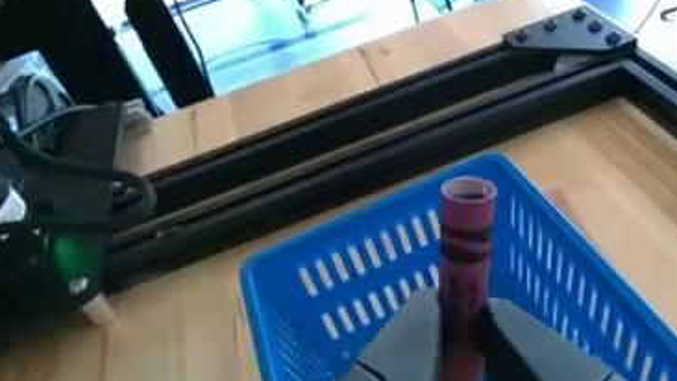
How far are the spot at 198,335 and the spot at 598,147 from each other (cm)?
22.5 cm.
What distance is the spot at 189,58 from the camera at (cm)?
119.0 cm.
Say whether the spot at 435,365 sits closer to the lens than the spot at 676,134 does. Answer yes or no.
Yes.
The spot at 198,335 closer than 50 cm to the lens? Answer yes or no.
Yes.
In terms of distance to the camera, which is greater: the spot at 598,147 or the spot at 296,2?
The spot at 296,2.
